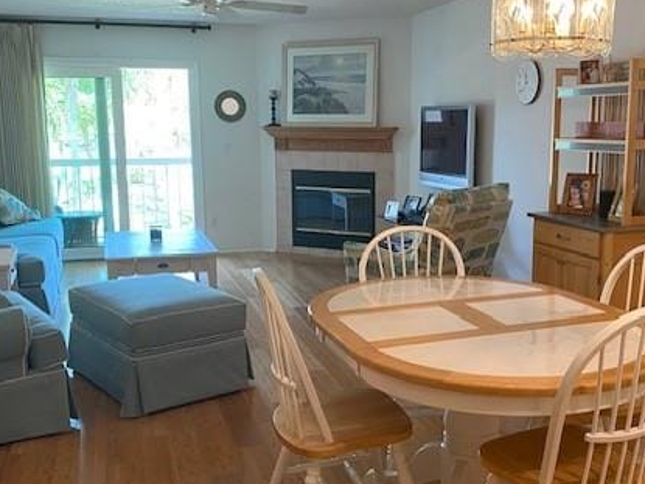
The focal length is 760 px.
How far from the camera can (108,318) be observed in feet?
12.4

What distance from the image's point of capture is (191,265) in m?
5.25

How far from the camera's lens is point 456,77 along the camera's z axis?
6415 millimetres

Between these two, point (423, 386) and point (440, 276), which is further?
point (440, 276)

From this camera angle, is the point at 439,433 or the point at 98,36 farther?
the point at 98,36

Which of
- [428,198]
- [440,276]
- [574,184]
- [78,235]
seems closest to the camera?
[440,276]

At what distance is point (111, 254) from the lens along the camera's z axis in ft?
17.3

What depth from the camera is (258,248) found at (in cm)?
837

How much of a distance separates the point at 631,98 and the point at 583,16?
140cm

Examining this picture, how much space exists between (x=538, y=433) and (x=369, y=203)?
5495 millimetres

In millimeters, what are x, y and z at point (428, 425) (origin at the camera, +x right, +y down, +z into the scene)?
(495, 857, 3508)

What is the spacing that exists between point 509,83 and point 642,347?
12.9 ft

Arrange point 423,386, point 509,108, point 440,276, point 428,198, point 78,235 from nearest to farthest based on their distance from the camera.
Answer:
point 423,386 < point 440,276 < point 509,108 < point 428,198 < point 78,235

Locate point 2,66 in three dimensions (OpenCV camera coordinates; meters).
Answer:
(-3.00, -1.65, 7.29)

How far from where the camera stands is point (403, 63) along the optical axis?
7394 mm

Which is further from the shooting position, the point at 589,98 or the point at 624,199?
the point at 589,98

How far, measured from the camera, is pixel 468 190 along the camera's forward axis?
4.50 m

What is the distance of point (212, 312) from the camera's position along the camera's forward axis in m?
3.81

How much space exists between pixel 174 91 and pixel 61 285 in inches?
102

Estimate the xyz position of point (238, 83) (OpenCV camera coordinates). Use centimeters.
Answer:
(-88, -167, 805)

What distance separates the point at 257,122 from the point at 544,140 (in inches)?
150

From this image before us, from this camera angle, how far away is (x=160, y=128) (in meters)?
8.00

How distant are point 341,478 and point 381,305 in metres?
0.75
